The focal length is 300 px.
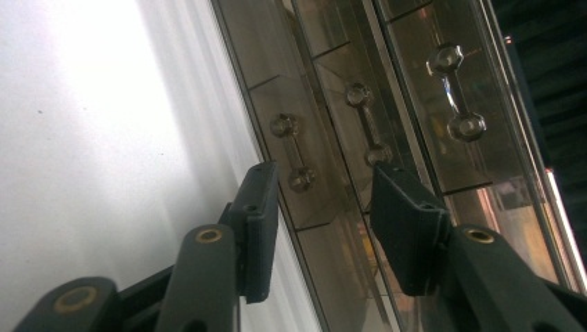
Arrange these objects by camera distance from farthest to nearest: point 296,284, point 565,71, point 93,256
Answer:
point 565,71 → point 296,284 → point 93,256

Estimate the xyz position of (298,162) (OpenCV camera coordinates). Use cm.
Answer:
(0.3, -0.2, 13.8)

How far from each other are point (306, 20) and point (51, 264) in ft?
0.397

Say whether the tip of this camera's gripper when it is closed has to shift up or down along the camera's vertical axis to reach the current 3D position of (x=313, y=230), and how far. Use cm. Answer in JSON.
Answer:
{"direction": "down", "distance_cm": 2.1}

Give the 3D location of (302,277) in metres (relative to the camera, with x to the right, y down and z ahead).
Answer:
(0.005, 0.053, 0.144)

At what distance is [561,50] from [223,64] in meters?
1.706

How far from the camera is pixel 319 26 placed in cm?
12.8

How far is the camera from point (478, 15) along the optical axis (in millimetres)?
105

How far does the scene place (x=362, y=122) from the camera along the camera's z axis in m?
0.124

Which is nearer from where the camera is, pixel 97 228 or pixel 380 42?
pixel 97 228

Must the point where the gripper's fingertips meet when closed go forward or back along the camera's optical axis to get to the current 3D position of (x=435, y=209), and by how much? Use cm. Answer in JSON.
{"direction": "back", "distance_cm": 4.2}

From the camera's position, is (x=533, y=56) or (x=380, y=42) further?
(x=533, y=56)

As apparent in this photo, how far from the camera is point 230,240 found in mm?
62

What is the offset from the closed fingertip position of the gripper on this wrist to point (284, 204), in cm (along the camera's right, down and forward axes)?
(-1.3, 0.9, 3.1)

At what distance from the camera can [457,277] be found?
6.4 centimetres

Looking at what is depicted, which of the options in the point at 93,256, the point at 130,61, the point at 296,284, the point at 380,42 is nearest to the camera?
the point at 93,256

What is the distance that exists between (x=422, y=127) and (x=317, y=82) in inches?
1.86

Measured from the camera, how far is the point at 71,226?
64 mm

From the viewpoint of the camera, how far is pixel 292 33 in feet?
0.433

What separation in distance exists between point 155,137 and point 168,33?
45 mm

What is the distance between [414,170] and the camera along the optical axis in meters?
0.120

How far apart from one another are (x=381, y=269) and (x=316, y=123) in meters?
0.070

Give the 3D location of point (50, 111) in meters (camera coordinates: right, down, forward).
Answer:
(-0.054, -0.012, 0.067)

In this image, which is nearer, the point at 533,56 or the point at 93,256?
the point at 93,256

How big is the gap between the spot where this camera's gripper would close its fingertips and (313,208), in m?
0.029

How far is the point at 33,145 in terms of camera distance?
0.204ft

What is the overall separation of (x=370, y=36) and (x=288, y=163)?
0.209 feet
